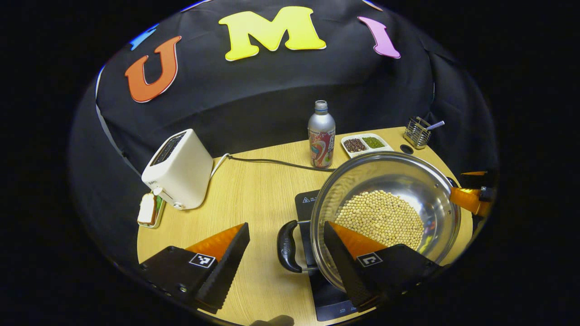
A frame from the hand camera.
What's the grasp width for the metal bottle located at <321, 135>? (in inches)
About 2.1 inches, judging by the image.
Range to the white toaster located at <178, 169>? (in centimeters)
It's roughly 24.1 centimeters from the lens.
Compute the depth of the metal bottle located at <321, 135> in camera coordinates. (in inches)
I'd say 10.3 inches.
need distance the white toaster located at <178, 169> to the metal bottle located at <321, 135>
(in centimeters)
Around 30.2 centimeters, point to point.
